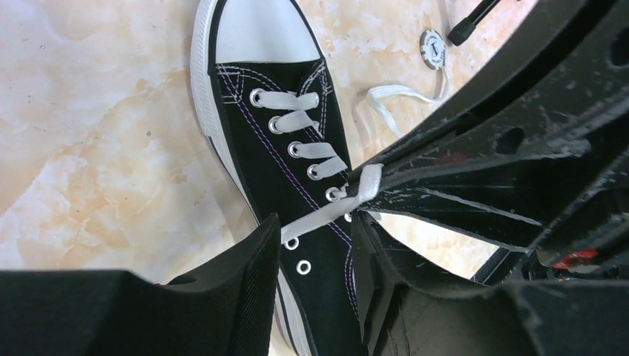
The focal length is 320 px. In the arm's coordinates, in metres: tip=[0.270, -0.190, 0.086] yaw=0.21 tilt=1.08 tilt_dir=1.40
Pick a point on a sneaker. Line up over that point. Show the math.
Sneaker: at (262, 88)
Going straight down, the gripper lands at: (309, 219)
Gap right in the picture ≈ -0.017 m
Gap up in the picture ≈ 0.068 m
Picture right, in the arm's axes = (cos(yaw), sin(yaw)) = (cos(0.21), sin(0.21)) = (0.978, 0.208)
Picture up, in the arm's axes = (-sin(yaw), cos(yaw)) = (-0.208, 0.978)
Move = gap right × picture right + gap up × picture up = -0.017 × (0.978, 0.208) + 0.068 × (-0.208, 0.978) = (-0.031, 0.063) m
Target = tip + move = (0.270, -0.190) + (-0.031, 0.063) = (0.239, -0.127) m
Length of the move = √((-0.031)² + 0.063²) = 0.070 m
Lined up already (within 0.02 m)? 0.070 ≥ 0.02, so no
